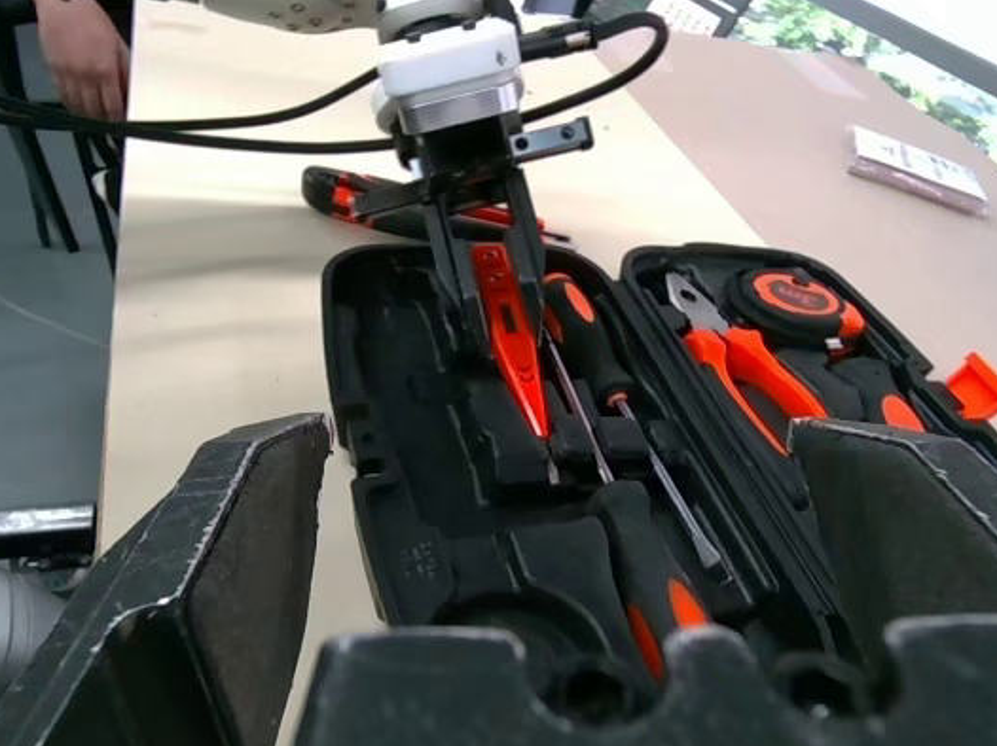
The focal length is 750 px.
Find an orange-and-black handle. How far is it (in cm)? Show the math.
Position in the image: (662, 601)
Opposite edges: (618, 590), (675, 561)
Size in the image = √((675 − 618)² + (590 − 561)²) = 64 px
Real size ≈ 2.2 cm
Depth = focal length × real size ÷ size in the image = 750 × 2.2 ÷ 64 = 25.8 cm
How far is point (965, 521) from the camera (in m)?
0.066
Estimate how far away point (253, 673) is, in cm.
6.8
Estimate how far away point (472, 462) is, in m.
0.286
